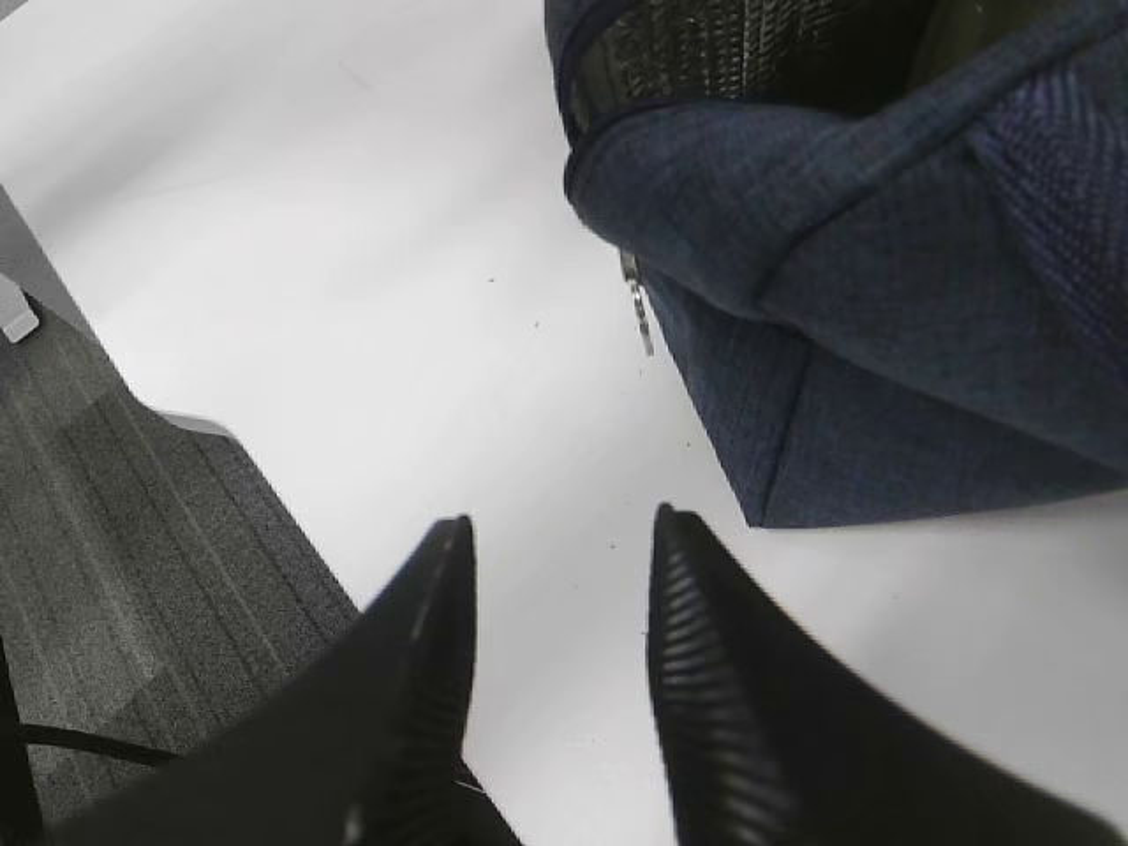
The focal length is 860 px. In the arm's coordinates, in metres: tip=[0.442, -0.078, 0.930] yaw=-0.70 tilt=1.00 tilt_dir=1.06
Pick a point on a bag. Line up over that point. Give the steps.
Bag: at (864, 198)
Spot straight below the gripper: (705, 749)
Error right in the image ≈ 0.051 m
Error up in the image ≈ 0.056 m
Image right, in the arm's axes = (cos(yaw), sin(yaw)) = (cos(-0.70), sin(-0.70)) = (0.765, -0.644)
Image up, in the arm's axes = (-sin(yaw), cos(yaw)) = (0.644, 0.765)
Move = error right · image right + error up · image up = 0.051 · (0.765, -0.644) + 0.056 · (0.644, 0.765) = (0.075, 0.010) m
Target = tip + move = (0.442, -0.078) + (0.075, 0.010) = (0.517, -0.068) m
Distance to move = √(0.075² + 0.010²) = 0.076 m
Lined up before moving (within 0.02 m)? 0.076 ≥ 0.02, so no
